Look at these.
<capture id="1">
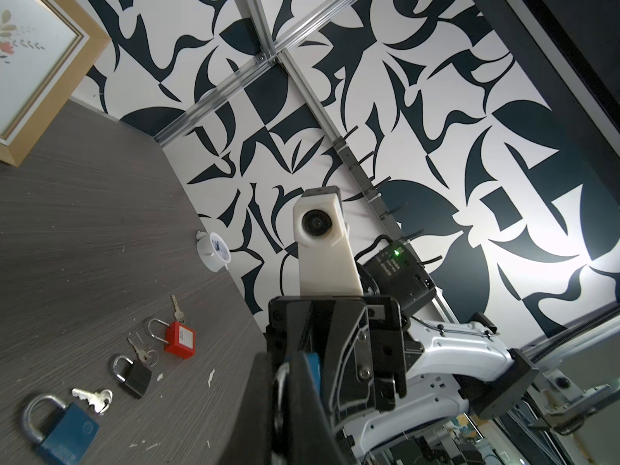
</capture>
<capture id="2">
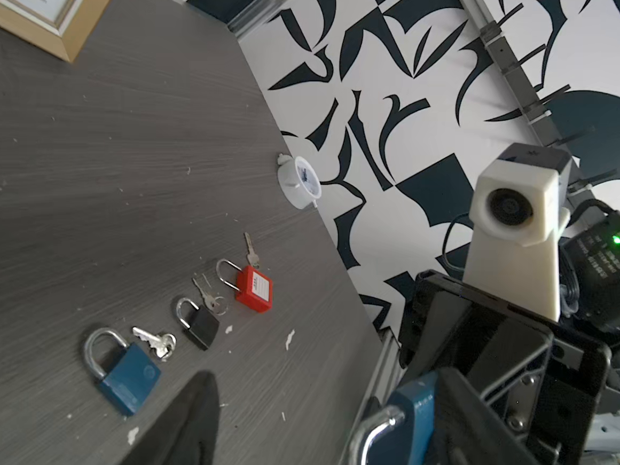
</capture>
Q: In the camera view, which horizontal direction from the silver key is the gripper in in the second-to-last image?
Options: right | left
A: right
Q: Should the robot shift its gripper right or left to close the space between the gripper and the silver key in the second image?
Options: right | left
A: left
